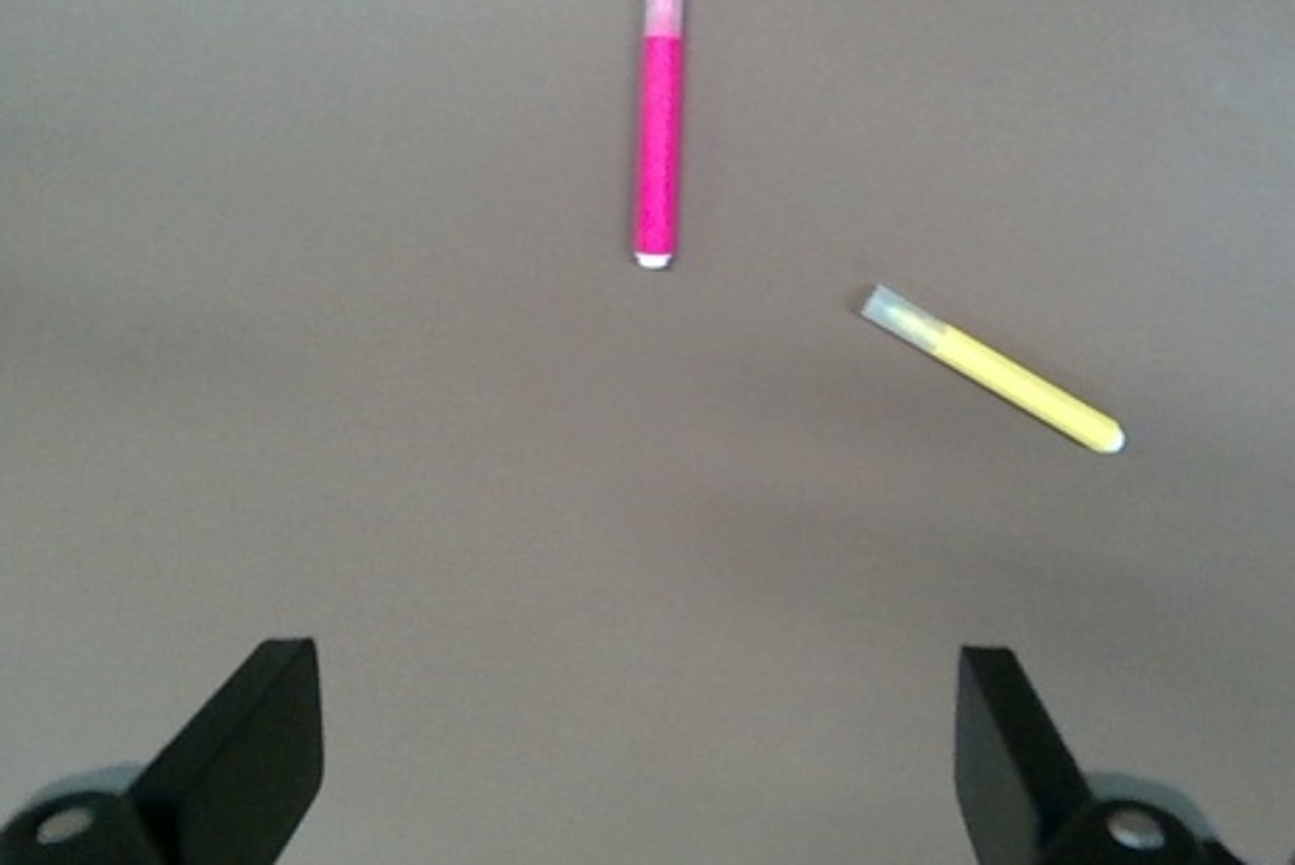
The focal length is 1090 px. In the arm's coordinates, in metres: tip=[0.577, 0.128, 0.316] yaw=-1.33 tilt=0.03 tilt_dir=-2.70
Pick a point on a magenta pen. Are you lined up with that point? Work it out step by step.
Magenta pen: pixel (655, 144)
Going straight down, the gripper lands at: (687, 306)
Gap right in the image ≈ -0.011 m
Gap up in the image ≈ 0.072 m
Image right, in the arm's axes = (cos(yaw), sin(yaw)) = (cos(-1.33), sin(-1.33)) = (0.238, -0.971)
Image up, in the arm's axes = (-sin(yaw), cos(yaw)) = (0.971, 0.238)
Move = gap right * image right + gap up * image up = -0.011 * (0.238, -0.971) + 0.072 * (0.971, 0.238) = (0.067, 0.028) m
New position = tip + move = (0.577, 0.128) + (0.067, 0.028) = (0.644, 0.156) m
Length of the move = sqrt(0.067^2 + 0.028^2) = 0.073 m
Lined up (within 0.02 m)? 0.073 >= 0.02, so no
